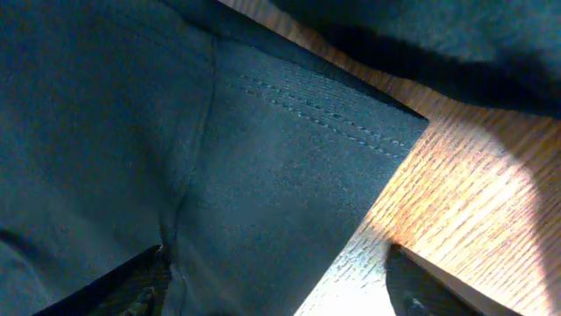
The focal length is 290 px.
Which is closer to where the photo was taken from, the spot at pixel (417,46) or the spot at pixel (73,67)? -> The spot at pixel (417,46)
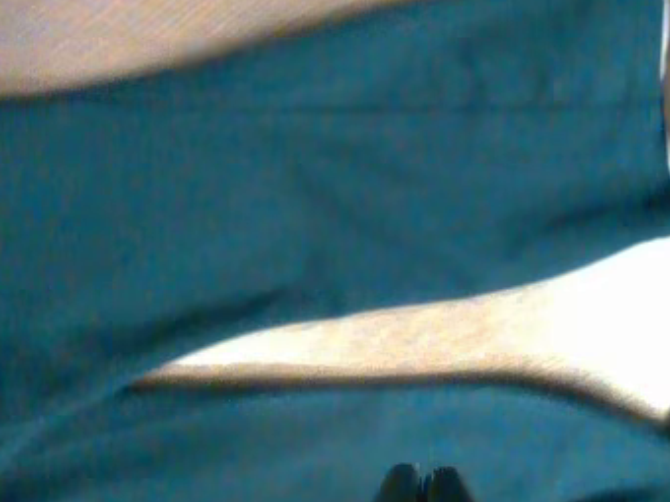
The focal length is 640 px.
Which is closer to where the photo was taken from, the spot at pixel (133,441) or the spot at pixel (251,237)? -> The spot at pixel (251,237)
